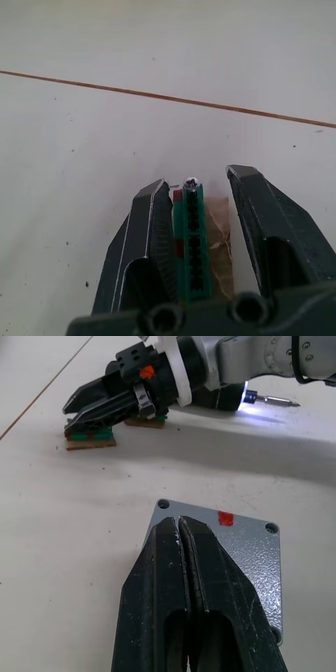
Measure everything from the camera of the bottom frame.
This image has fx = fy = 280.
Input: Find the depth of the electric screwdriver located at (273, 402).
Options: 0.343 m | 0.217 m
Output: 0.343 m
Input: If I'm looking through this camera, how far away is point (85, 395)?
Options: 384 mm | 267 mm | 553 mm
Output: 267 mm
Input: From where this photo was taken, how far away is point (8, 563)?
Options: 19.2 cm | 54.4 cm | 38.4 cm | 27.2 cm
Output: 19.2 cm
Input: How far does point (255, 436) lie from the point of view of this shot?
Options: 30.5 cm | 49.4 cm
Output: 30.5 cm
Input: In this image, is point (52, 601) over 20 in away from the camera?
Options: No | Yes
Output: No
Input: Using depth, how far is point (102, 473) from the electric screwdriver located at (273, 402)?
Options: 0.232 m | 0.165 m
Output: 0.232 m
